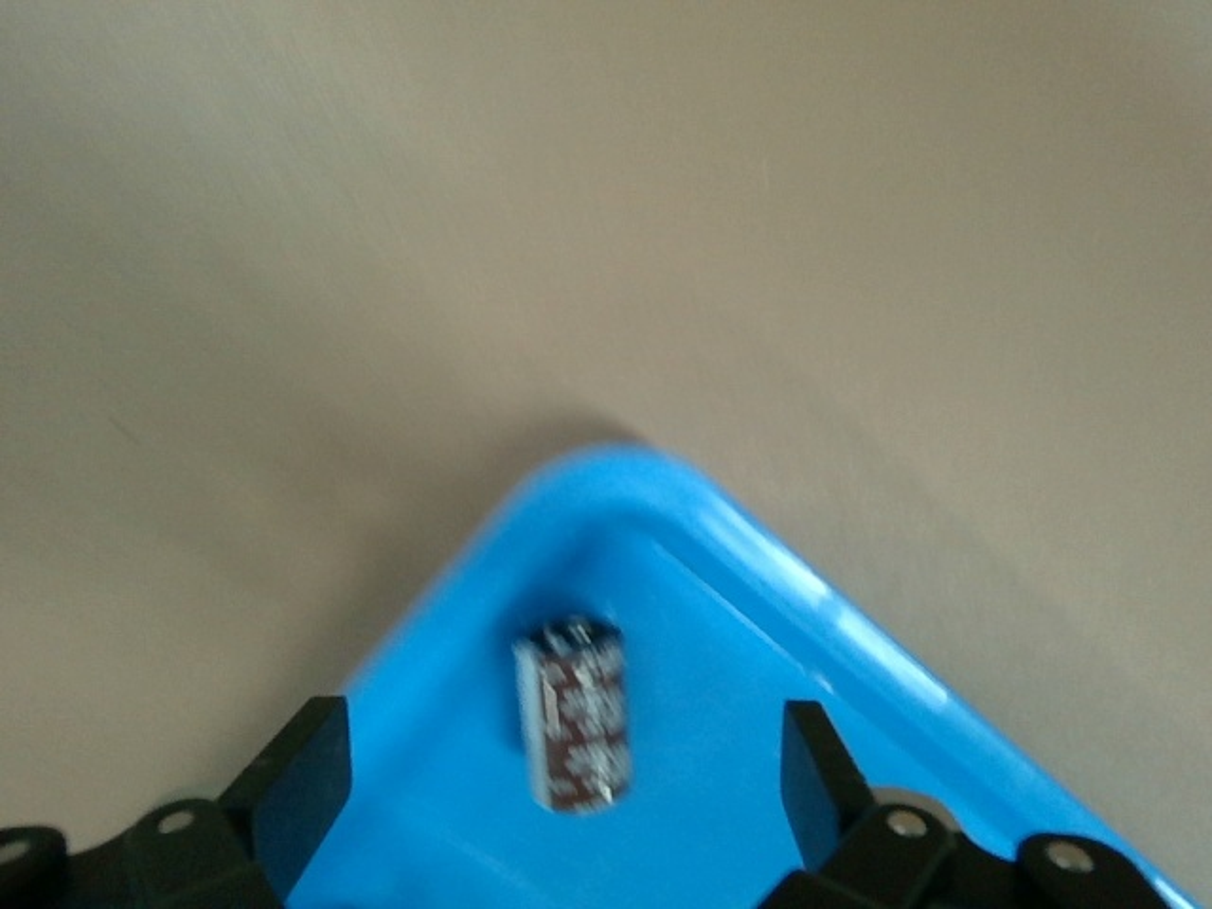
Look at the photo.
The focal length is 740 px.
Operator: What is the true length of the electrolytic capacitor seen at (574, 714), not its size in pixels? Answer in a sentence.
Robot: Lengthwise, the electrolytic capacitor seen at (574, 714) comes in at around 52 mm.
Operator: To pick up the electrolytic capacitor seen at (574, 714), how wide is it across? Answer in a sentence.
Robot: The width of the electrolytic capacitor seen at (574, 714) is 29 mm.
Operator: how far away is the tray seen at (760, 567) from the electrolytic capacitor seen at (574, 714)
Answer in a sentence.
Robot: The estimated distance from the tray seen at (760, 567) to the electrolytic capacitor seen at (574, 714) is 62 mm.
